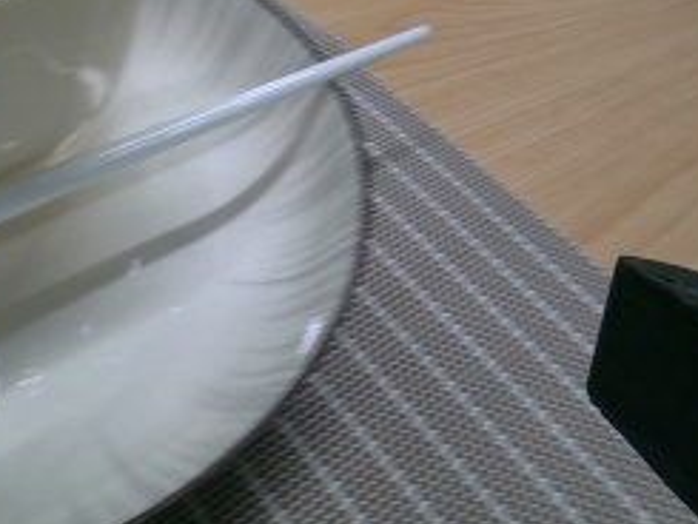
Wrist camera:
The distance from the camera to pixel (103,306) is five inches.
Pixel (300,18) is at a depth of nine inches.
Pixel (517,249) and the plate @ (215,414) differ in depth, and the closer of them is the plate @ (215,414).
